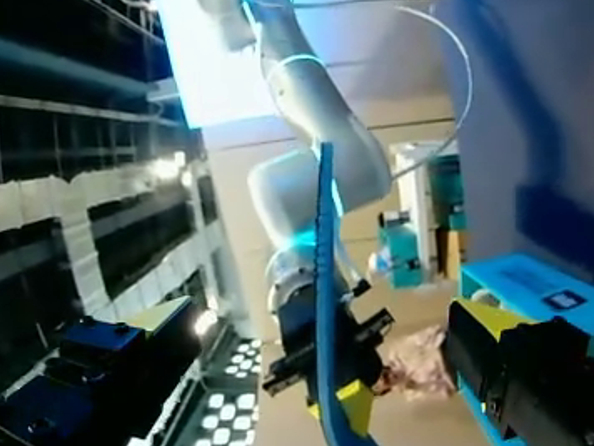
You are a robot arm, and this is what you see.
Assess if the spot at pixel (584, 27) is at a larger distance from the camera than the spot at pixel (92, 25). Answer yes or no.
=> no
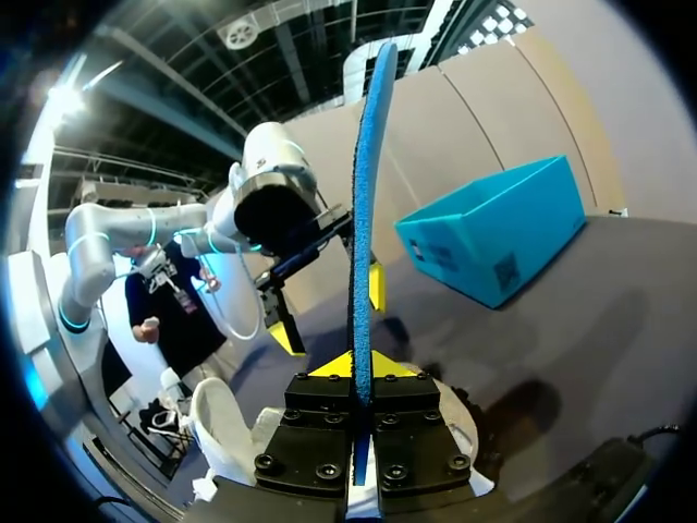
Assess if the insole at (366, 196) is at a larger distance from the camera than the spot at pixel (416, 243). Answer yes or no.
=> no
